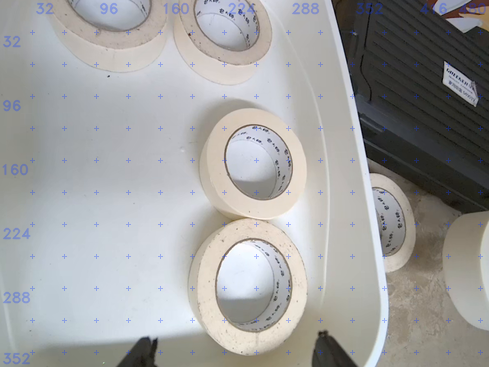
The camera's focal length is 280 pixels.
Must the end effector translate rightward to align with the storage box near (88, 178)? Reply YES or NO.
NO.
